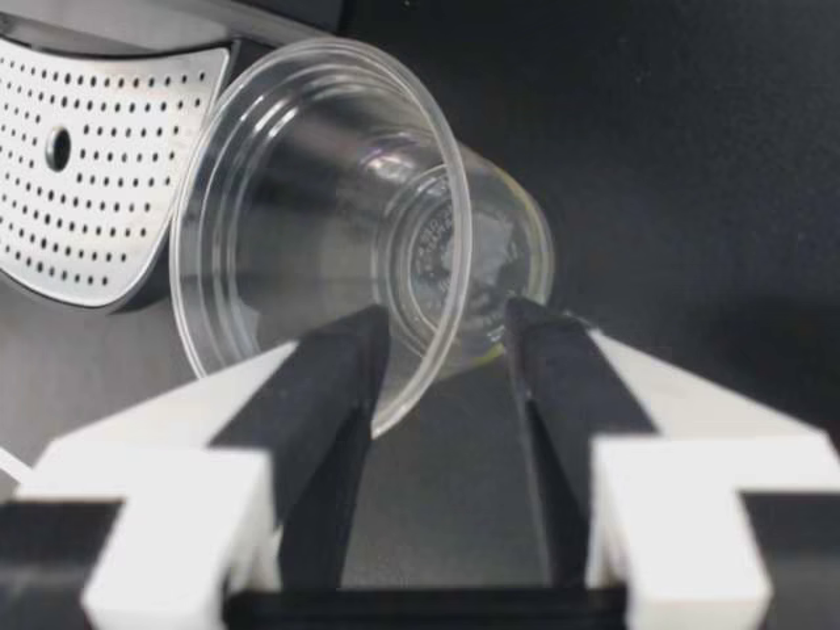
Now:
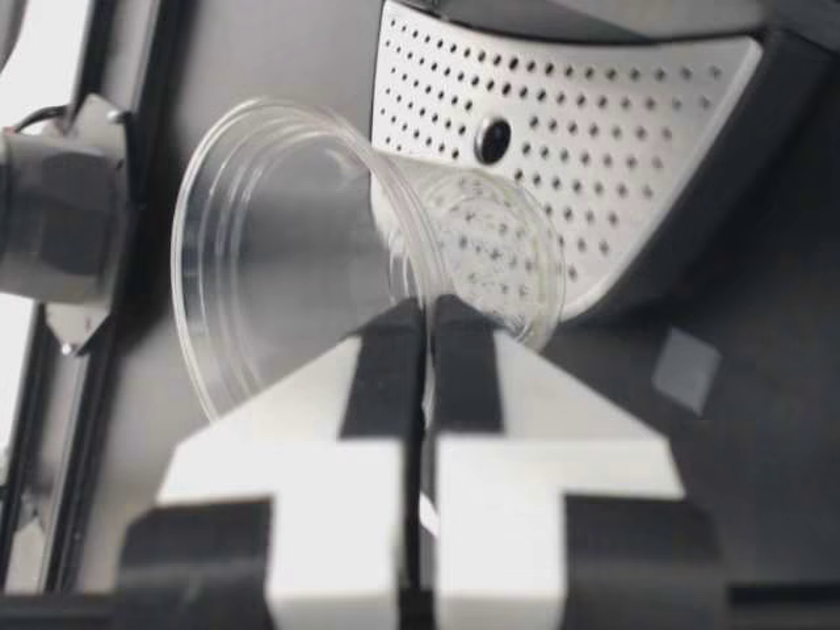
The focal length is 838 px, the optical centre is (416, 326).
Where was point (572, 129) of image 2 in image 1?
[114, 132]
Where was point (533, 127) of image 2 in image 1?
[86, 134]
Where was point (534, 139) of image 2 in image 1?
[88, 145]
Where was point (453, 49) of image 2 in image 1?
[22, 68]
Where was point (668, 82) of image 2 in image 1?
[173, 86]
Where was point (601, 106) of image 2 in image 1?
[131, 111]
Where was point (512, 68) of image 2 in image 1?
[67, 83]
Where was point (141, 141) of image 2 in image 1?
out of view
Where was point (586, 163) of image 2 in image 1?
[124, 161]
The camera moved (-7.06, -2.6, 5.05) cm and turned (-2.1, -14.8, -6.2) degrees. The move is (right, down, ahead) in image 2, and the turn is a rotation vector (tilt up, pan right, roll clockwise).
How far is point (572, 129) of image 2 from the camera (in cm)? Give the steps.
Same point in image 1: (114, 132)
Lens distortion: small
Without the rotation = (114, 132) rotated by (2.1, 14.8, 6.2) degrees = (363, 92)
Parallax in x = 363 - 572 = -209 px
Pixels from centre = 363 - 416 = -53 px
Depth = (focal length · move right - pixels from centre · move ahead) / parallax = (838 · (-7.06) - (-53) · 5.05) / (-209) = (-5916.28 - (-267.65)) / (-209) = -5648.63 / (-209) = 27.0 cm
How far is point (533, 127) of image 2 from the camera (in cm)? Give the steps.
Same point in image 1: (86, 134)
Lens distortion: small
Without the rotation = (86, 134) rotated by (2.1, 14.8, 6.2) degrees = (338, 92)
Parallax in x = 338 - 533 = -195 px
Pixels from centre = 338 - 416 = -78 px
Depth = (focal length · move right - pixels from centre · move ahead) / parallax = (838 · (-7.06) - (-78) · 5.05) / (-195) = (-5916.28 - (-393.9)) / (-195) = -5522.38 / (-195) = 28.3 cm
